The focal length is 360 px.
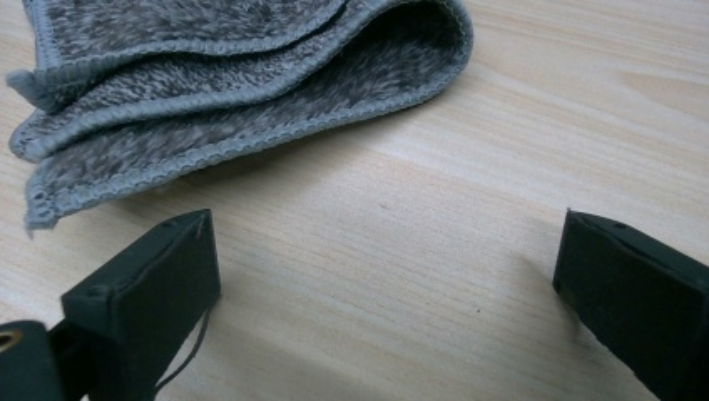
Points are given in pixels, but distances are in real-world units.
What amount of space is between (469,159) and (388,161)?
2.7cm

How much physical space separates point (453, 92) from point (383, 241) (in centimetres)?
6.5

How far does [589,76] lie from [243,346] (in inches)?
6.03

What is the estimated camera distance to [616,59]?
0.141m

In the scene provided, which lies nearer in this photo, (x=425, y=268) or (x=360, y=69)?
(x=425, y=268)

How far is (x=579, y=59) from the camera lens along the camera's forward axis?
141 mm

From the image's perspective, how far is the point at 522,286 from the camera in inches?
4.10

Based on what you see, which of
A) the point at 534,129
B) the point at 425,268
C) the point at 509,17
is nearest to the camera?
the point at 425,268

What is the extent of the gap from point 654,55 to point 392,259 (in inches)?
5.31

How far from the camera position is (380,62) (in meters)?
0.134

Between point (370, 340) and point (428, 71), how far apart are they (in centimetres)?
9.6

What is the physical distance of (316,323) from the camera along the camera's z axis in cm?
9.9

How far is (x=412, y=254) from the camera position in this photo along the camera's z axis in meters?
0.109

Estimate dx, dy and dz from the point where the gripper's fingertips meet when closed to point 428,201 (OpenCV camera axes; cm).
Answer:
(1.5, -0.8, 0.4)

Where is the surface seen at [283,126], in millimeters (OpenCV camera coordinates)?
(-22, -24, 118)

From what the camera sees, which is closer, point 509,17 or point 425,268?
point 425,268

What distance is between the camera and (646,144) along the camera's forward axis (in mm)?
123

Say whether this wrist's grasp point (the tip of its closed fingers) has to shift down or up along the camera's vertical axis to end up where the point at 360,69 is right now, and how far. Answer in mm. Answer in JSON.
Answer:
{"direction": "up", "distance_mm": 57}

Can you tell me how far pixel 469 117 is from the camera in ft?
0.426

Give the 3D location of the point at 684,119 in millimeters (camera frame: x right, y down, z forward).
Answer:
(117, -29, 127)

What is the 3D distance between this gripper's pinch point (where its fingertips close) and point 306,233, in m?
0.023

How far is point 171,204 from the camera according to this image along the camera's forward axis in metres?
0.115

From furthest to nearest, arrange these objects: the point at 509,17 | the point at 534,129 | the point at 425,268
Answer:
the point at 509,17
the point at 534,129
the point at 425,268

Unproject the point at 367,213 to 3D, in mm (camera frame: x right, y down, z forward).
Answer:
(4, 4, 115)

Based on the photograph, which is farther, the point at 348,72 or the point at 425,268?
the point at 348,72

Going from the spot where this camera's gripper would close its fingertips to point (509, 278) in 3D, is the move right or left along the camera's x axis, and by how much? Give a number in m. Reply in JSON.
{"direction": "right", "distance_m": 0.036}

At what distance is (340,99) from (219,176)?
4.9cm
